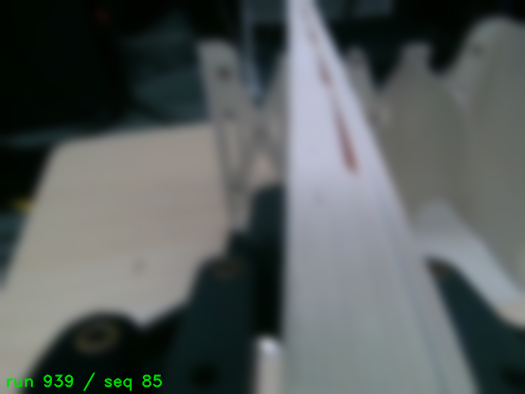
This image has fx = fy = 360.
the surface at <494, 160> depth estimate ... 0.286 m.
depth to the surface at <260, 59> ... 2.031 m.
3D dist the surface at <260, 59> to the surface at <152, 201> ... 1.836 m.
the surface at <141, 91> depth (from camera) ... 1.802 m.
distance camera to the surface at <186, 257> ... 0.321 m.
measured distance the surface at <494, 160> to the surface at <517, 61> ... 0.077 m.
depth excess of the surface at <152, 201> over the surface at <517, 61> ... 0.122 m.
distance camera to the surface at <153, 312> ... 0.283 m.
